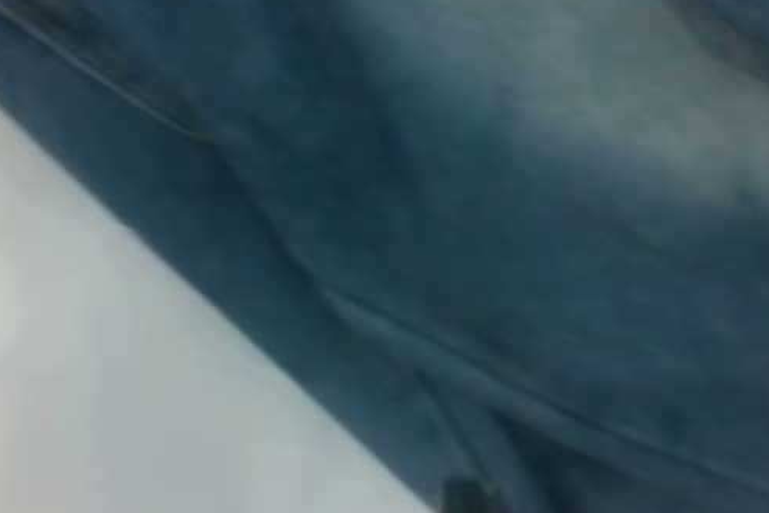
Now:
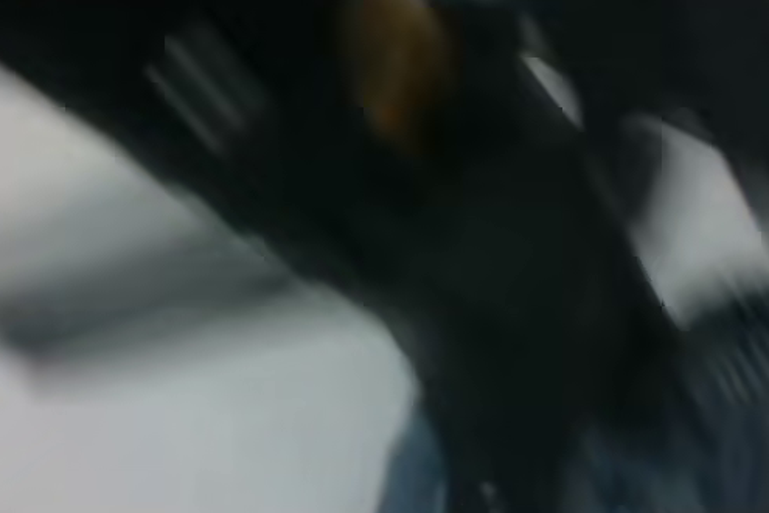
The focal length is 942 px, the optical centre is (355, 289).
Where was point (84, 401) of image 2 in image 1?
out of view
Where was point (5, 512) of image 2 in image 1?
out of view
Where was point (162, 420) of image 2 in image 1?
out of view
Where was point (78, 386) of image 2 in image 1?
out of view
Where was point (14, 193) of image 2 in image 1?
out of view
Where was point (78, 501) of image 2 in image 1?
out of view
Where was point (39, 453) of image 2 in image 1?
out of view
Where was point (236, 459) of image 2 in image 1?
out of view
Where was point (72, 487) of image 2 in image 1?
out of view
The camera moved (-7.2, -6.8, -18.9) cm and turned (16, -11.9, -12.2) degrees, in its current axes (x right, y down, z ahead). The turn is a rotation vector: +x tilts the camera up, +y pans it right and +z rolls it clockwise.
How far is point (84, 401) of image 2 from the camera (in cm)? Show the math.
Match in image 1: out of view, so can't triangulate
Depth ≈ 60.1 cm
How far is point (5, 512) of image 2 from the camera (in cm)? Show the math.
Match in image 1: out of view, so can't triangulate
Depth ≈ 58.1 cm
